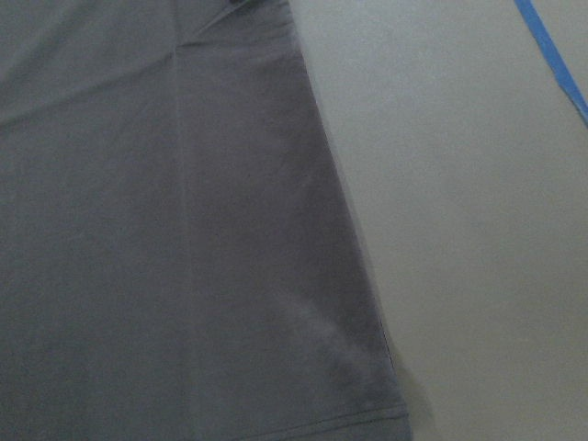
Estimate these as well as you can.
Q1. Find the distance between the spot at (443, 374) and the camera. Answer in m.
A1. Close to 0.267 m.

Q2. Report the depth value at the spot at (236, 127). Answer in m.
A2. Around 0.345 m.

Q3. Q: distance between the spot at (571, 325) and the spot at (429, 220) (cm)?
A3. About 10.4 cm, straight-line.

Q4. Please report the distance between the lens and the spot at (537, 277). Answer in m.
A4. 0.266 m from the camera.

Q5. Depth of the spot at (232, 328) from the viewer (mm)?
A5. It's about 308 mm away.

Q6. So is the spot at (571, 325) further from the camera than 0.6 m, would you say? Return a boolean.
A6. False

